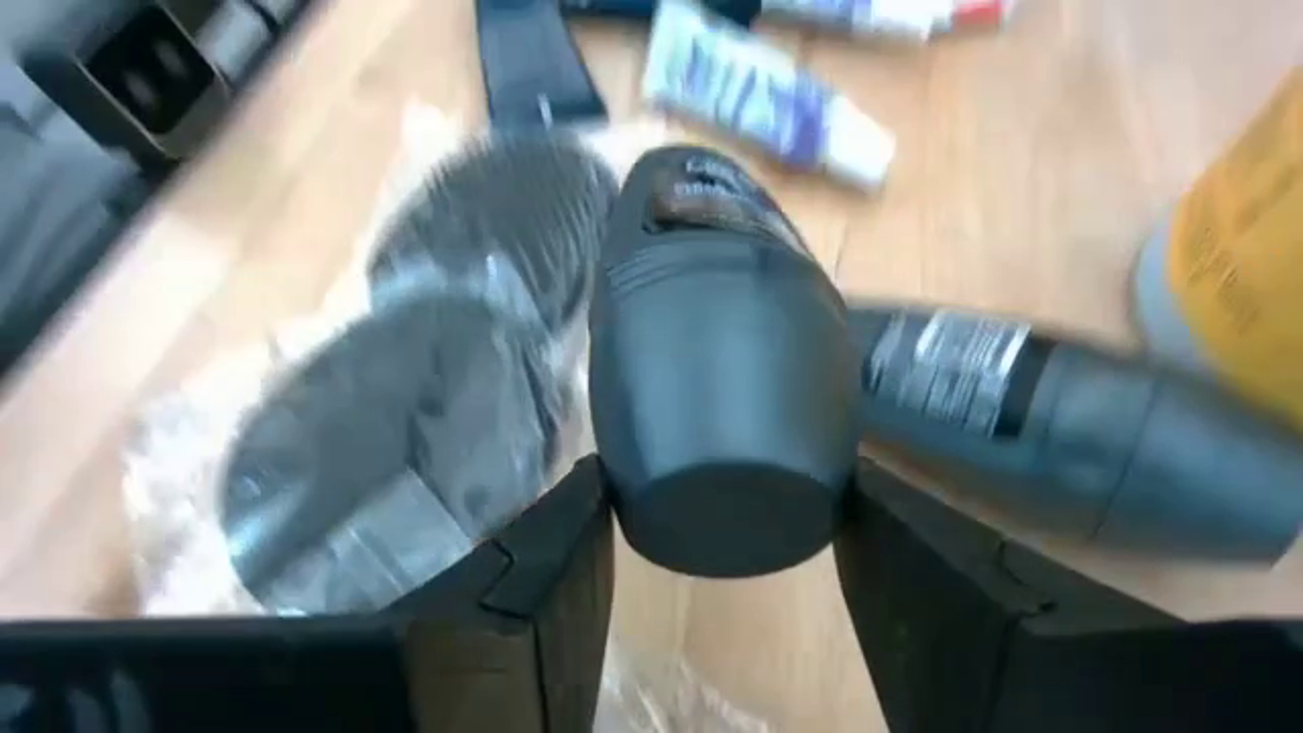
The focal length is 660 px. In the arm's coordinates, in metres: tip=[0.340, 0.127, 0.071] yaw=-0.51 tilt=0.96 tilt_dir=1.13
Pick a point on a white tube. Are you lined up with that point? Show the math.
White tube: at (717, 78)
Where the gripper would land, going straight down: (718, 481)
Offset right in the picture ≈ 0.009 m
Offset up in the picture ≈ 0.181 m
Picture right, in the arm's axes = (cos(yaw), sin(yaw)) = (cos(-0.51), sin(-0.51)) = (0.873, -0.488)
Picture up, in the arm's axes = (-sin(yaw), cos(yaw)) = (0.488, 0.873)
Move = offset right × picture right + offset up × picture up = 0.009 × (0.873, -0.488) + 0.181 × (0.488, 0.873) = (0.096, 0.154) m
New position = tip + move = (0.340, 0.127) + (0.096, 0.154) = (0.436, 0.281) m
Distance to move = √(0.096² + 0.154²) = 0.181 m
Lined up (within 0.02 m)? 0.181 ≥ 0.02, so no
